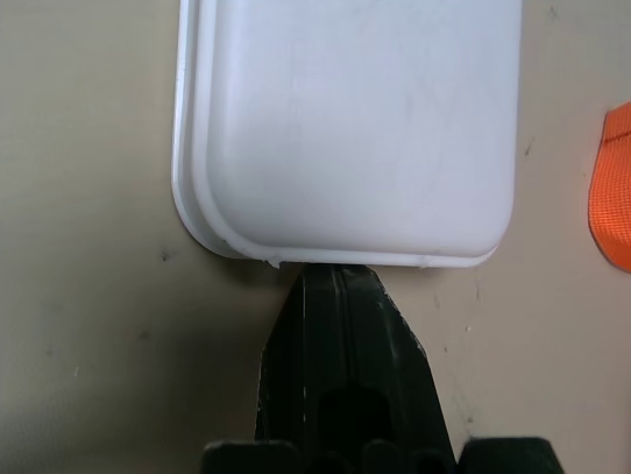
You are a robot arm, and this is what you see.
The camera sees the spot at pixel (616, 447) at a depth of 0.204 metres.
The camera sees the spot at pixel (172, 142) at a depth of 0.105 metres.
The camera sees the spot at pixel (426, 320) at a depth of 0.150 metres.
The camera sees the spot at pixel (99, 149) at a depth of 0.097 metres.
The camera sees the spot at pixel (155, 58) at a depth of 0.103 metres.
The camera sees the spot at pixel (441, 169) at a depth of 0.109 metres.
The camera is separated from the spot at pixel (30, 458) by 0.091 metres.
